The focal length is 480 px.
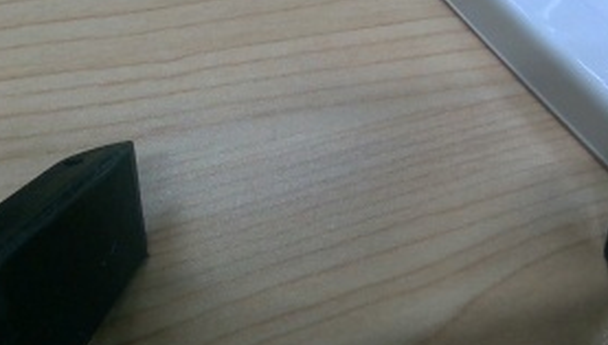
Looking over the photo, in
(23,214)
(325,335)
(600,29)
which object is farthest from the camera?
(600,29)

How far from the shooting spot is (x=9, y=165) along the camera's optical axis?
11.1 cm

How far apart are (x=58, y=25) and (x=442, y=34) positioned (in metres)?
0.100

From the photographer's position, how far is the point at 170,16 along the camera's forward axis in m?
0.125

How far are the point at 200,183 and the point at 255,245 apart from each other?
1.9 cm

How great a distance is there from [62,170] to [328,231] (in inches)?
2.03

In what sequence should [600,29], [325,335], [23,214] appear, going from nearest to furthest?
1. [23,214]
2. [325,335]
3. [600,29]

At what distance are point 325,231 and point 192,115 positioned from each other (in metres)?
0.042

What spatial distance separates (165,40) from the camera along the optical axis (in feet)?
0.401

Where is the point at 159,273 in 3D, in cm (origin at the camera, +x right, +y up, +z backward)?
(-3.0, -2.1, -10.1)

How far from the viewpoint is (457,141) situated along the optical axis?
10.8 centimetres

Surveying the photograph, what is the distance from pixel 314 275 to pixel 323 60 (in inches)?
2.08

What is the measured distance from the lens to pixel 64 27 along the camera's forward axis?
0.125m

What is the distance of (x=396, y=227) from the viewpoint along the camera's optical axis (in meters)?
0.102

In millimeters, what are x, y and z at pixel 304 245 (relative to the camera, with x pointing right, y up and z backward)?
(0, -15, -102)

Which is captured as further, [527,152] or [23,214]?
[527,152]

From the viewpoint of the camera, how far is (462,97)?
0.112 metres

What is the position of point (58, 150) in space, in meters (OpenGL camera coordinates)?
(-0.056, 0.005, -0.112)

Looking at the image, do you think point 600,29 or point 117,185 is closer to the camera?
point 117,185

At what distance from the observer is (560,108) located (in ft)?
0.360

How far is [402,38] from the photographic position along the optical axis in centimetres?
11.9
